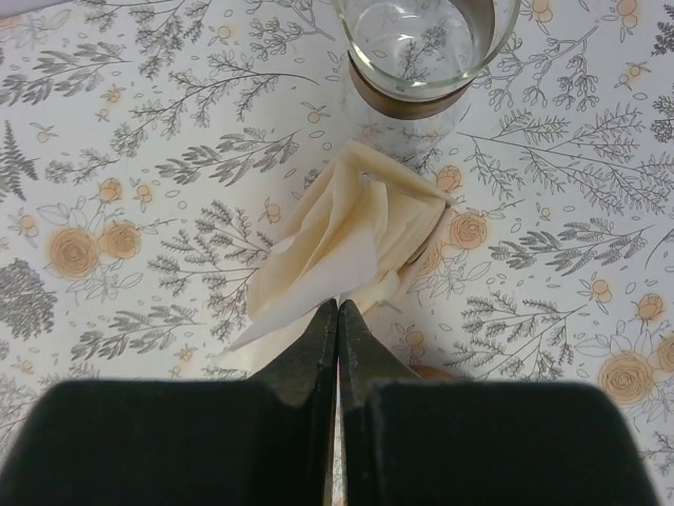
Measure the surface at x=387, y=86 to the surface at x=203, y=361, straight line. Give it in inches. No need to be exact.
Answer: about 10 inches
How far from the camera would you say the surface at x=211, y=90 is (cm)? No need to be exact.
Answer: about 30 centimetres
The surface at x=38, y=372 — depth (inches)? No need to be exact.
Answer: about 13 inches
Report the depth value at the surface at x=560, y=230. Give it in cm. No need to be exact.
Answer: about 29 centimetres
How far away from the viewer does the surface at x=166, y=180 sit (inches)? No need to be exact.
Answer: about 12 inches
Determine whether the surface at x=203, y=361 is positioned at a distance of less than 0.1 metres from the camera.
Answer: no
